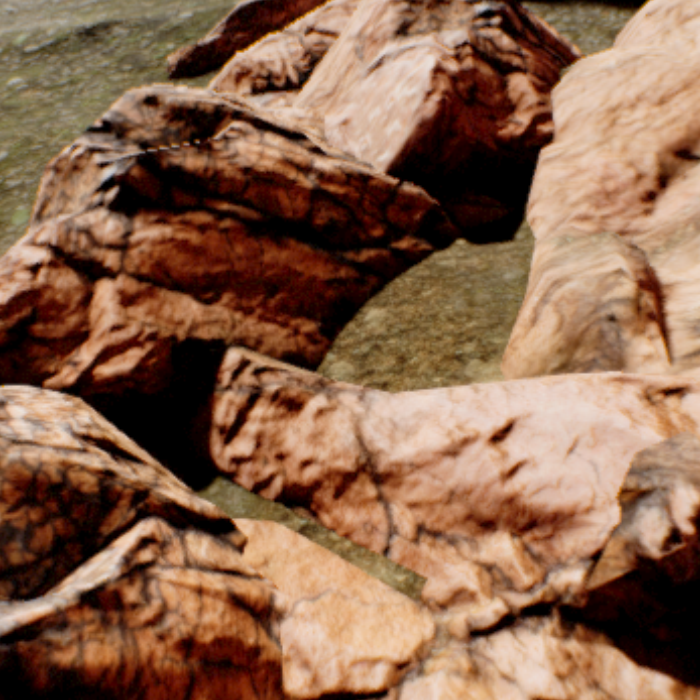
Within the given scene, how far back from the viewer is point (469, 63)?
2597 centimetres

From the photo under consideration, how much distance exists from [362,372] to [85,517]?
9.07 metres

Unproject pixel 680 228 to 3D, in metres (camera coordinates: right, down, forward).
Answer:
(9.89, -3.63, 20.14)

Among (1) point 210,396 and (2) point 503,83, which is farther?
(2) point 503,83

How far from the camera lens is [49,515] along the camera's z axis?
40.1 ft

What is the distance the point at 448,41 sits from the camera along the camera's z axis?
27.2 meters

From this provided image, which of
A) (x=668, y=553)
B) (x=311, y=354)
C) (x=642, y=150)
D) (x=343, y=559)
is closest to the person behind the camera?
(x=668, y=553)

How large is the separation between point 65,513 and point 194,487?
4.91 m

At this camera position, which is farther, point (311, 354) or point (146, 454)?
point (311, 354)

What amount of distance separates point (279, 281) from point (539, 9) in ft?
96.4

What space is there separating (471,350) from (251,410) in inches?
258

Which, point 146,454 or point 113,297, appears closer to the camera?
point 146,454

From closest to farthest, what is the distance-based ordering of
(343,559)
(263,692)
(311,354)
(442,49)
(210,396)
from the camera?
(263,692), (343,559), (210,396), (311,354), (442,49)

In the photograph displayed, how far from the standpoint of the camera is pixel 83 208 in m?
20.4

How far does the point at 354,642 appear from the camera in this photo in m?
12.7

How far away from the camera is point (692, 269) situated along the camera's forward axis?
60.3ft

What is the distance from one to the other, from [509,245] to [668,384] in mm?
9864

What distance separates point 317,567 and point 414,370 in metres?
6.65

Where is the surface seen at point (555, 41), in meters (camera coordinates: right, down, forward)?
(9.38, -14.22, 30.67)

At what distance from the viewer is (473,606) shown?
12.7 m

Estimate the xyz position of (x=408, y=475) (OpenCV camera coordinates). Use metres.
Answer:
(1.31, 2.92, 15.07)

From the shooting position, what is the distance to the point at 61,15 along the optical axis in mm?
58795

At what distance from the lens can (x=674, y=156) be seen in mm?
22181
